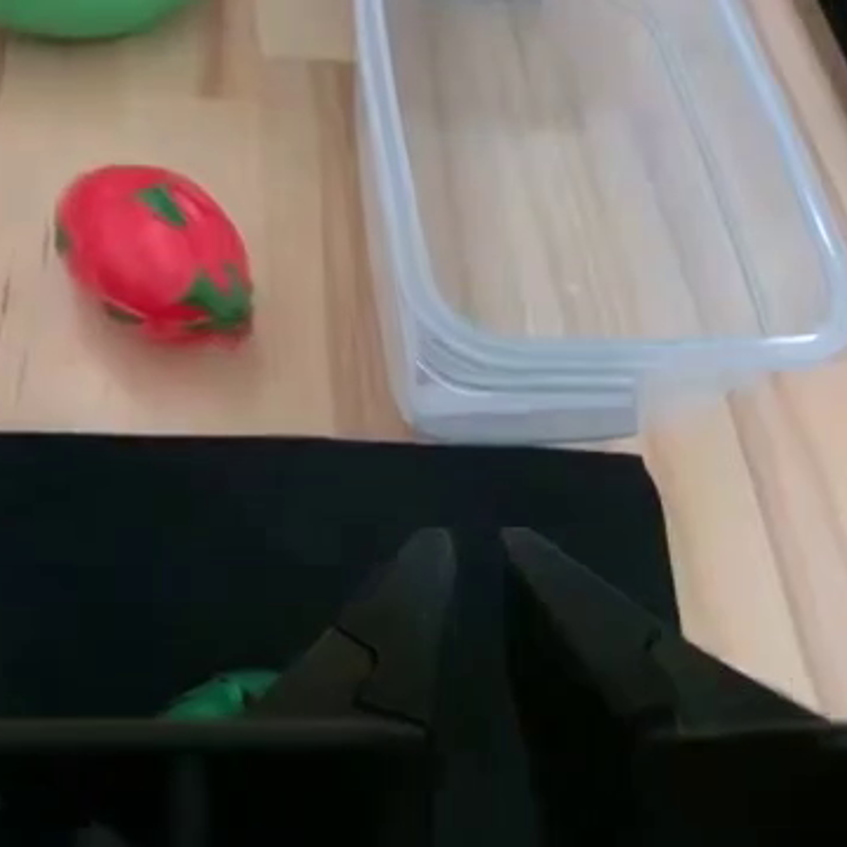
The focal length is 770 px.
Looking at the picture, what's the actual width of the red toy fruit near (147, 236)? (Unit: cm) 5.0cm
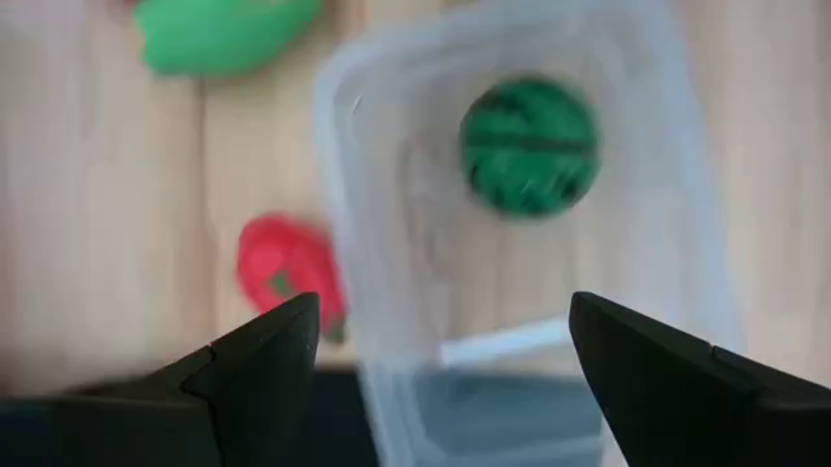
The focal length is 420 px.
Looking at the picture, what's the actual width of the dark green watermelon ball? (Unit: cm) 5.4cm
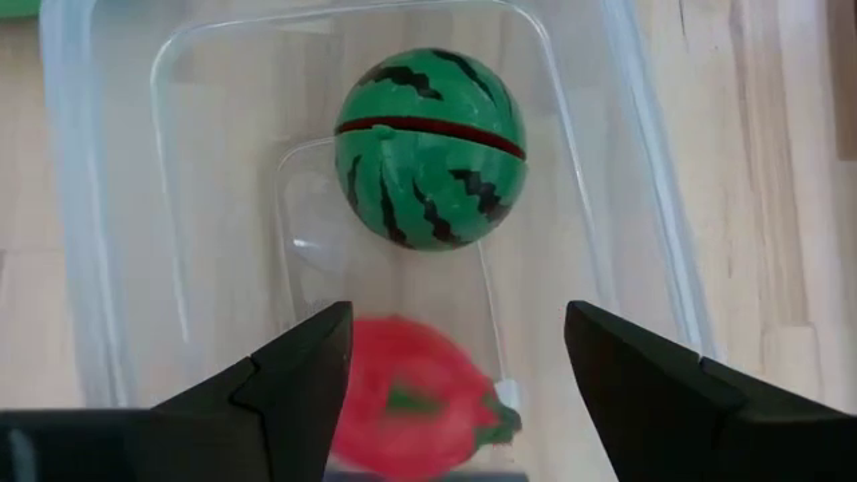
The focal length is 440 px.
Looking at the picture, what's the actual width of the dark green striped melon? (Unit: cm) 5.5cm
